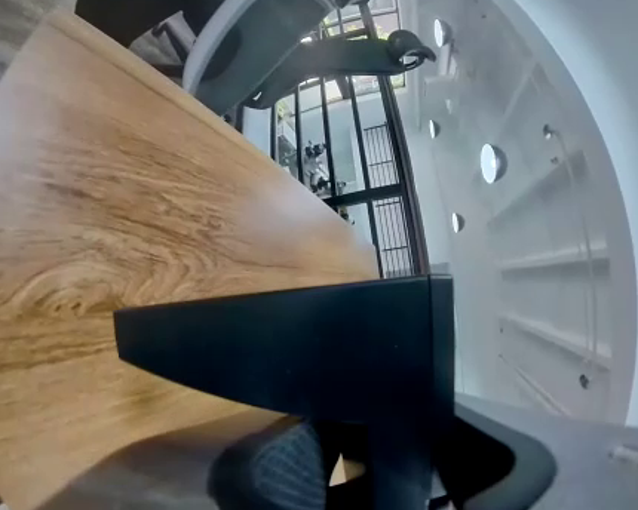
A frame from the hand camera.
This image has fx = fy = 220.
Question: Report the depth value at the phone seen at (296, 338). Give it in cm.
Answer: 7.4

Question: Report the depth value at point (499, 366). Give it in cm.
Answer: 354.7

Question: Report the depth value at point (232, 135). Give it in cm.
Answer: 22.9

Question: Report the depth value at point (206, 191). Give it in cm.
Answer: 19.2

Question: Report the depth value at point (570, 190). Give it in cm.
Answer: 178.0

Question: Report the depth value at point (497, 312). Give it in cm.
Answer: 394.6

